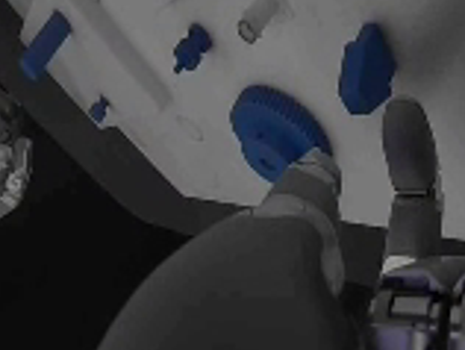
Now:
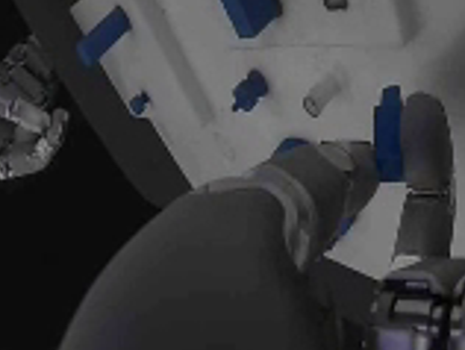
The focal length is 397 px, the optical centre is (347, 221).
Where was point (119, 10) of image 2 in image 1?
[56, 14]
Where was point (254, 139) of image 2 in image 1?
[214, 108]
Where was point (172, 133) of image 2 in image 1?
[140, 133]
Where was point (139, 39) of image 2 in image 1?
[81, 37]
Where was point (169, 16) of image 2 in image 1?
[104, 1]
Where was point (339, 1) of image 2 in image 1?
out of view
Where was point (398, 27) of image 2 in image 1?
out of view
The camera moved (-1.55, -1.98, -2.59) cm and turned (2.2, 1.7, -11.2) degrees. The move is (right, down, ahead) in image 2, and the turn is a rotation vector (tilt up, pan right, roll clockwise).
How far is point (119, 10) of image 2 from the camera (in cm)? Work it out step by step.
Match in image 1: (56, 14)
Lens distortion: too large to triangulate
Estimated depth ≈ 22.4 cm
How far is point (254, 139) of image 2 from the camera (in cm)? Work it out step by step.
Match in image 1: (214, 108)
Lens distortion: too large to triangulate
Estimated depth ≈ 25.6 cm
